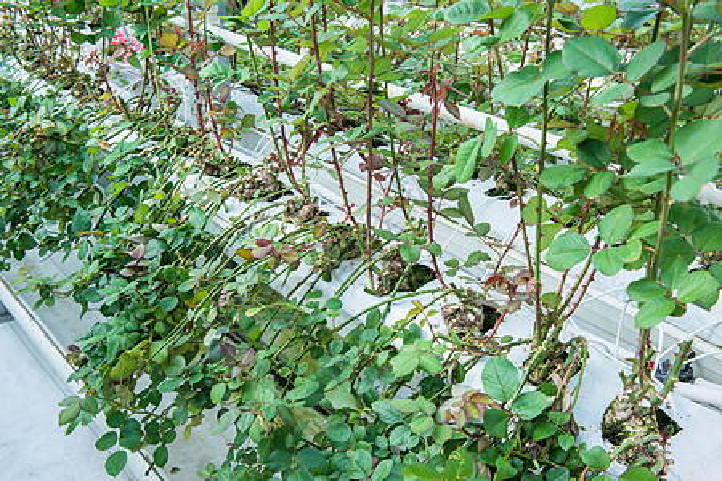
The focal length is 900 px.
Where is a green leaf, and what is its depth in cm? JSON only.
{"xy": [591, 56], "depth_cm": 95.7}
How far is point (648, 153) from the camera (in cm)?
94.5
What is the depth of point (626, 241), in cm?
106.8
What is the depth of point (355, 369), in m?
1.363
